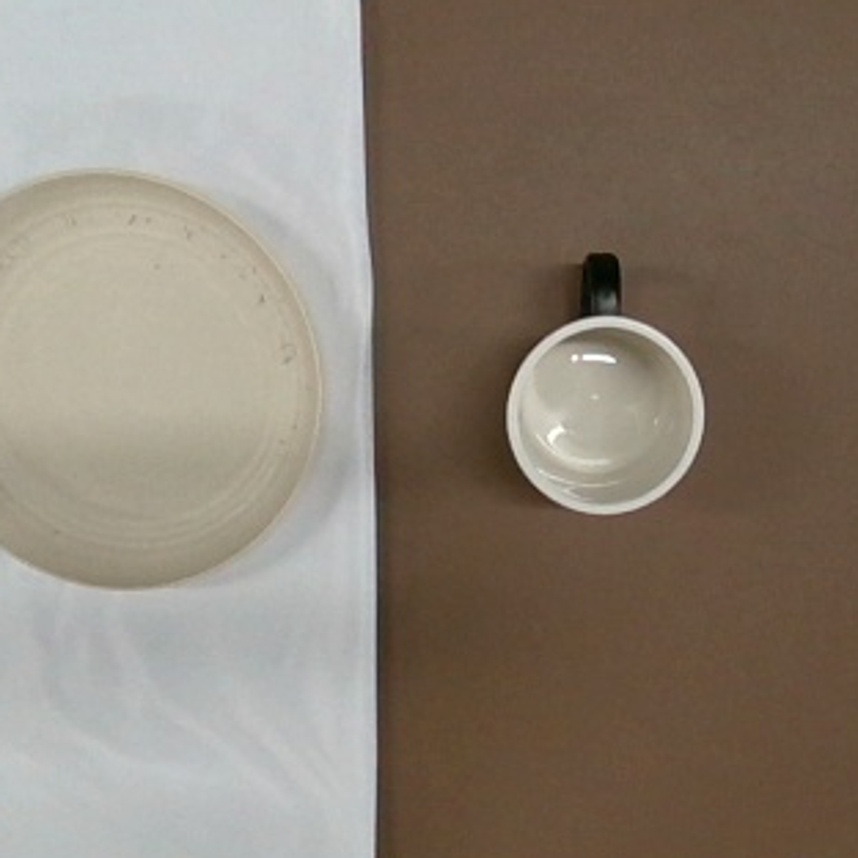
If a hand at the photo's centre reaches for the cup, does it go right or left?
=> right
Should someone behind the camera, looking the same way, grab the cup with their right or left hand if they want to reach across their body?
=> left
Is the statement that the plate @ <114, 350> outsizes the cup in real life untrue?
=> no
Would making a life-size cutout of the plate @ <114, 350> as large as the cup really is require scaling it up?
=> no
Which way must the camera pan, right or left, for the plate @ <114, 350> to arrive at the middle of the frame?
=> left
